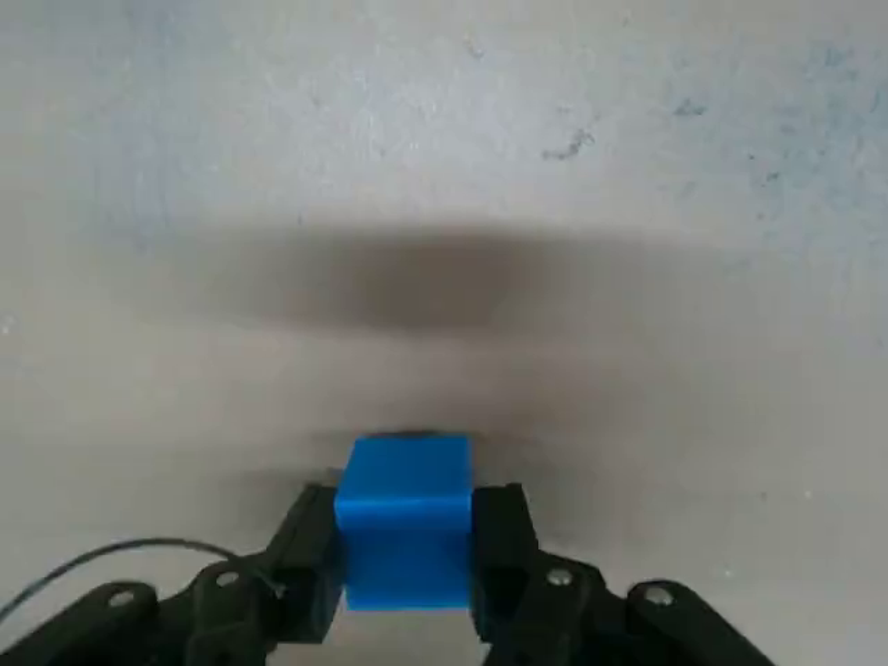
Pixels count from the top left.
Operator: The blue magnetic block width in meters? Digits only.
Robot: 0.032
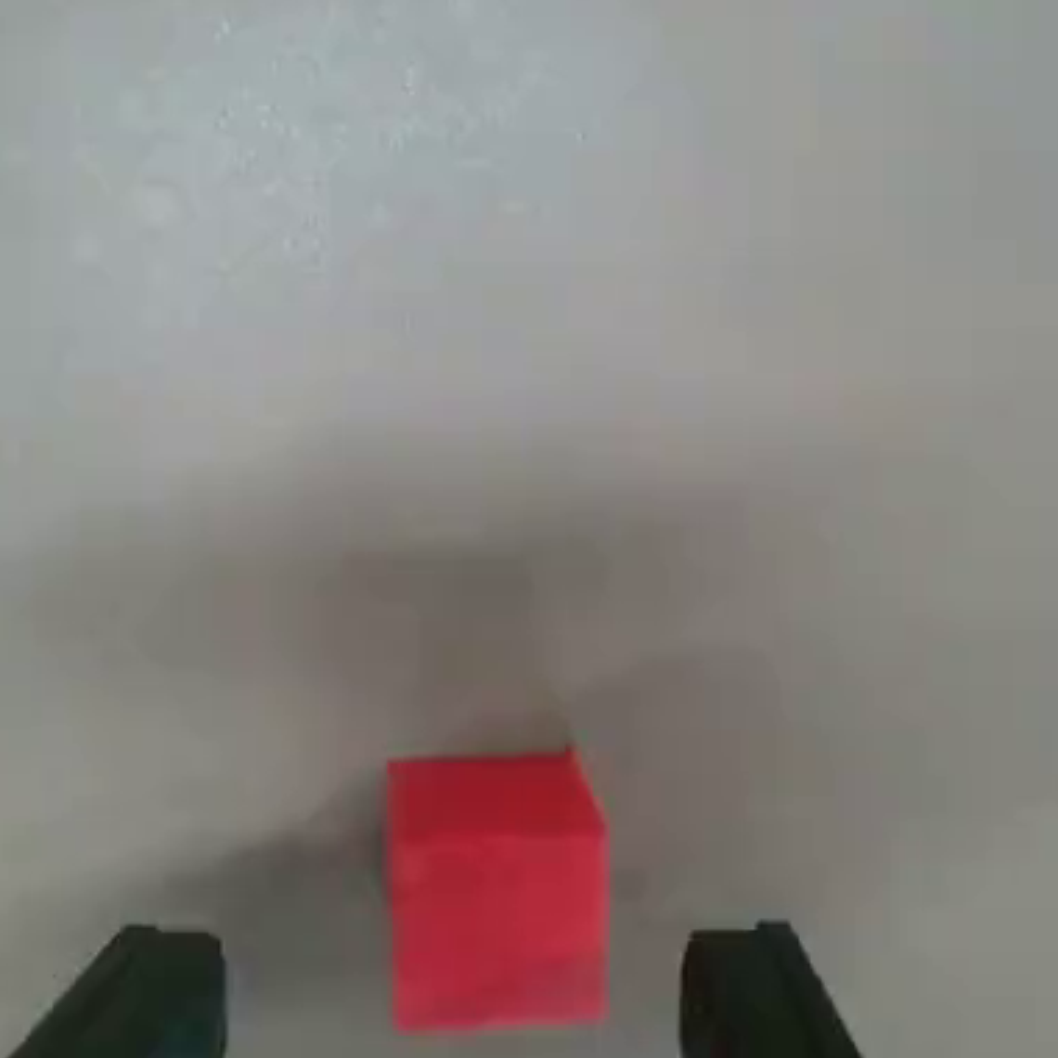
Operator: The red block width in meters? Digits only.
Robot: 0.034
